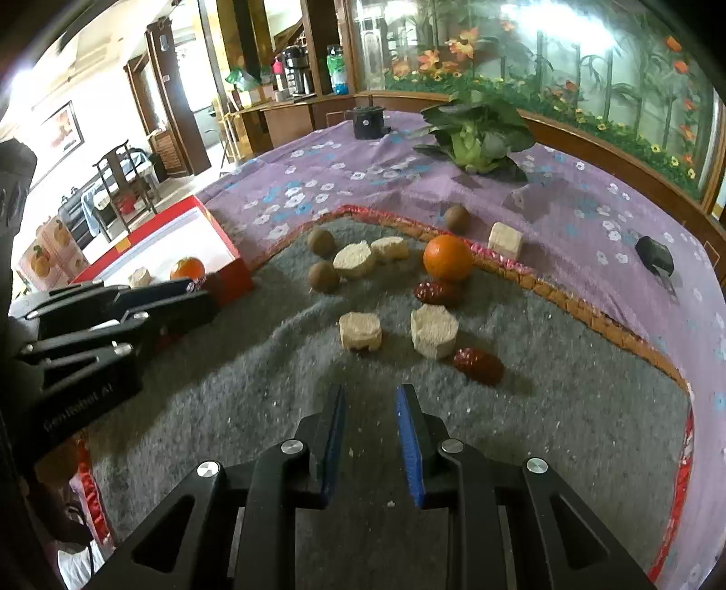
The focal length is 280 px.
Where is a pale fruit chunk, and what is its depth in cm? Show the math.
Location: (434, 328)
Edges: (434, 305), (434, 359)
Size in the image = 359 - 305 = 54 px
Real size ≈ 3.2 cm
Distance = focal length × real size / size in the image = 280 × 3.2 / 54 = 16.6 cm
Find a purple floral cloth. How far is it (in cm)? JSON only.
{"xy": [581, 222], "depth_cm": 25.1}
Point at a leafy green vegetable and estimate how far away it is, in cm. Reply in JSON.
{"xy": [475, 130], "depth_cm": 27.8}
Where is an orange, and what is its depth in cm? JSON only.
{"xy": [447, 257], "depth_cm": 17.7}
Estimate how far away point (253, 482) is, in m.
0.06
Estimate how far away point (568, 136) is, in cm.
70.0
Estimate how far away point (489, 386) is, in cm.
15.0
